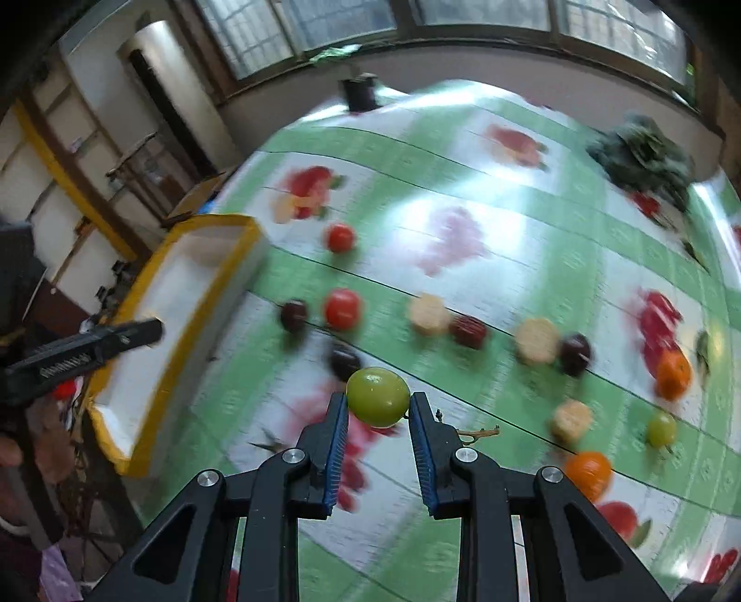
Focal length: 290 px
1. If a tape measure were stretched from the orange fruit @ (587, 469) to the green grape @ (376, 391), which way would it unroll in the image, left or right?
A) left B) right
A)
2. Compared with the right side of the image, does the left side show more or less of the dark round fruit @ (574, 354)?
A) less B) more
A)
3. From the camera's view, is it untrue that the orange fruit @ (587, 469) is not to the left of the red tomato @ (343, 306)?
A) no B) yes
A)
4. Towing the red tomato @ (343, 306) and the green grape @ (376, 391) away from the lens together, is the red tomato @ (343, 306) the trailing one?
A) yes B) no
B)
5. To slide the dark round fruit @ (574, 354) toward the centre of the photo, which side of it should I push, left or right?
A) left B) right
B)
